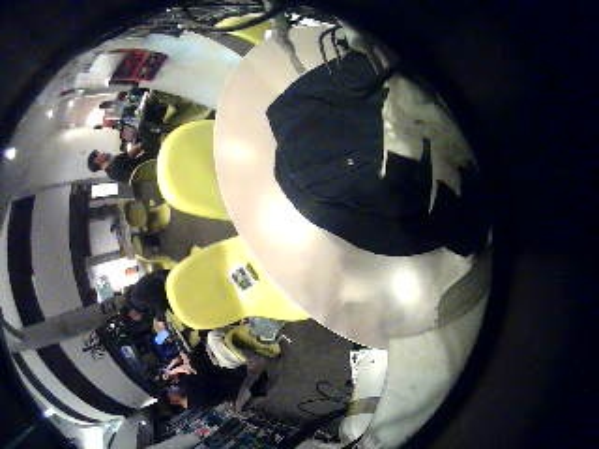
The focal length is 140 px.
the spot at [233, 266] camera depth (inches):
33.6
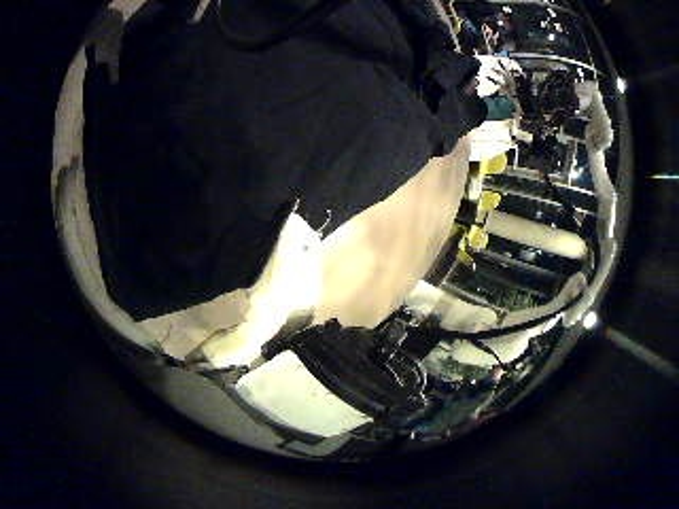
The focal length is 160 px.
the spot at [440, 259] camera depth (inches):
107.1
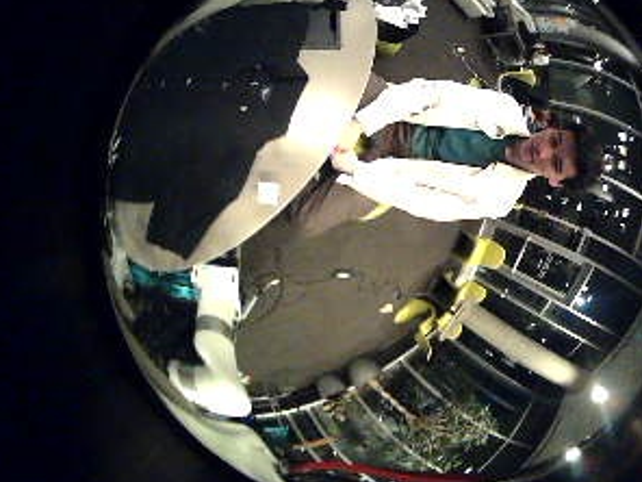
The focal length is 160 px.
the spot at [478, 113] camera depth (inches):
9.1
